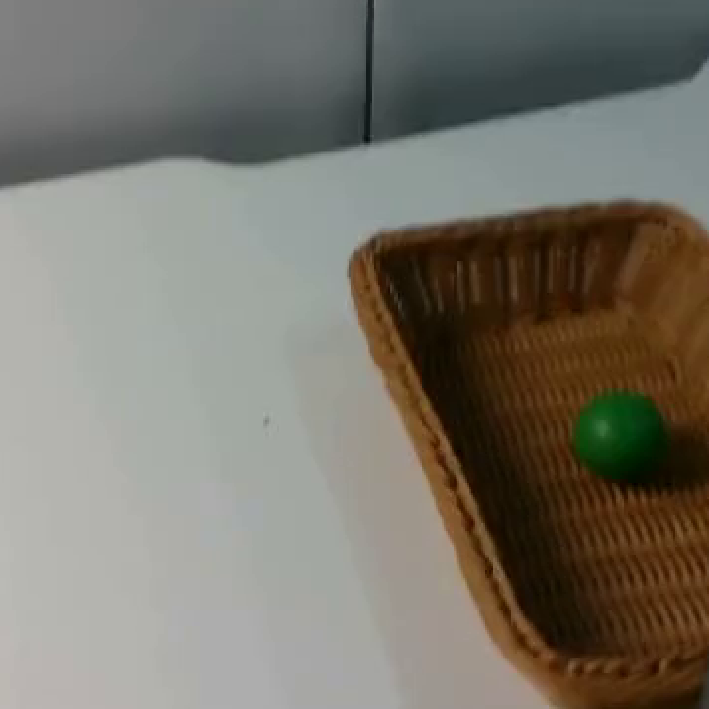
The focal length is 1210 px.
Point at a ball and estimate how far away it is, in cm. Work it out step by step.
Position in the image: (618, 434)
Endpoints: (573, 437), (668, 437)
Apparent size = 668 − 573 = 95 px
Actual size ≈ 4.3 cm
Depth = focal length × actual size ÷ apparent size = 1210 × 4.3 ÷ 95 = 54.8 cm
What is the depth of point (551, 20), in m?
0.888
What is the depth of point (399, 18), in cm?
85.4
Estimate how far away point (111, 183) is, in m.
0.800
